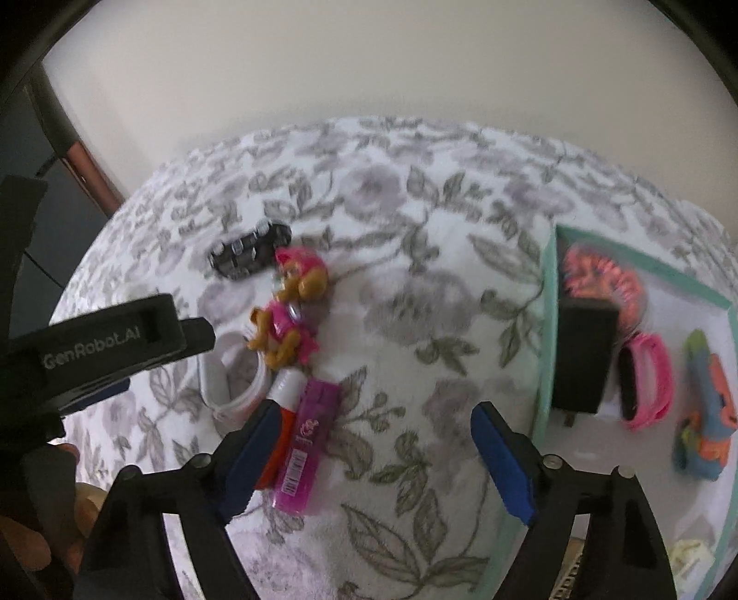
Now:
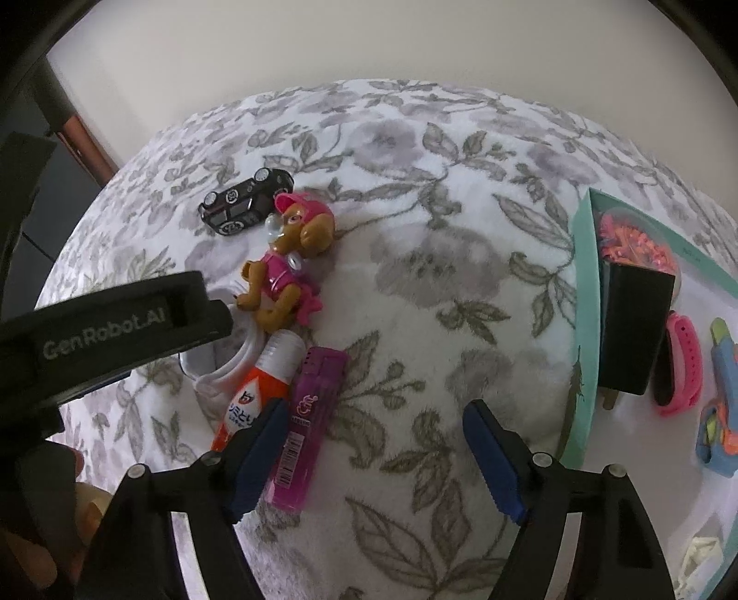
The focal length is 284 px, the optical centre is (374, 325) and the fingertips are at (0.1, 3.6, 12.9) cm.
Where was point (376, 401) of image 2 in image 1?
[365, 425]
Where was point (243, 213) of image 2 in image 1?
[249, 262]
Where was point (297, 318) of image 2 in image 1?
[298, 358]
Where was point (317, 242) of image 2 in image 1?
[313, 293]
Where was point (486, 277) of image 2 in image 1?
[459, 315]
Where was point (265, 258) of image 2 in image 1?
[270, 307]
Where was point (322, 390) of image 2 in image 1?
[320, 415]
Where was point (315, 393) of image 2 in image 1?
[315, 418]
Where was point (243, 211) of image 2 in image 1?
[248, 261]
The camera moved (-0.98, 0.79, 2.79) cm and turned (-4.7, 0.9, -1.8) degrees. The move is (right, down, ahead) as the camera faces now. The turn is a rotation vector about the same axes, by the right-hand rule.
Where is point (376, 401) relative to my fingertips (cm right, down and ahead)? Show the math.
Match in image 1: (365, 425)
Lens distortion: small
Without the rotation = (365, 425) rotated by (4.7, -0.9, 1.8) degrees = (358, 399)
Shift in x = 358 − 376 = -18 px
Pixels from centre = 358 − 374 = -16 px
Depth = (focal length × move right − pixels from centre × move ahead) ÷ shift = (284 × (-0.98) − (-16) × 2.79) ÷ (-18) = (-278.32 − (-44.64)) ÷ (-18) = -233.68 ÷ (-18) = 13.0 cm
Right of the camera = (x − centre x) × depth ÷ focal length = (376 − 374) × 13.0 ÷ 284 = 0.1 cm
Down from the camera = (y − centre y) × depth ÷ focal length = (401 − 325) × 13.0 ÷ 284 = 3.5 cm
From the fingertips = (right, down, depth) − fingertips = (0.1, 3.5, 13.0) − (0.1, 3.6, 12.9) = (0.0, -0.1, 0.1) cm
Is that point where the fingertips would close? yes
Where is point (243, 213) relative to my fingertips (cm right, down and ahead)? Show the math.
Match in image 1: (249, 262)
Lens distortion: too large to triangulate
Depth ≈ 16.9 cm
Right of the camera ≈ -8.9 cm
Down from the camera ≈ -7.6 cm
From the fingertips = (right, down, depth) − fingertips = (-8.9, -7.6, 16.9) − (0.1, 3.6, 12.9) = (-9.0, -11.2, 4.0) cm
Is that point where the fingertips would close? no
